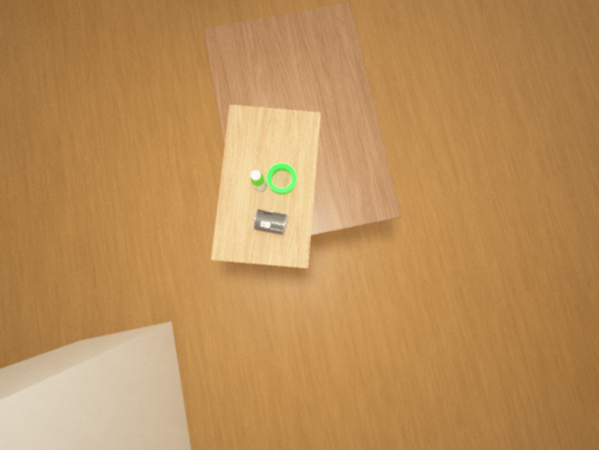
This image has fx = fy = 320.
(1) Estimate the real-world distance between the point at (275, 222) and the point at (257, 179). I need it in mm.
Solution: 157 mm
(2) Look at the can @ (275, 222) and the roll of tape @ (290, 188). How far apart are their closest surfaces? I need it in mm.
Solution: 71 mm
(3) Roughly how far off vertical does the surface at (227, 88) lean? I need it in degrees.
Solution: 90°
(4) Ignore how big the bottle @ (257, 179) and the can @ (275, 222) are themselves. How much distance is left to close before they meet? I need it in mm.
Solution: 70 mm
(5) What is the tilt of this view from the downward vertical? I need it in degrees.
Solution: 7°
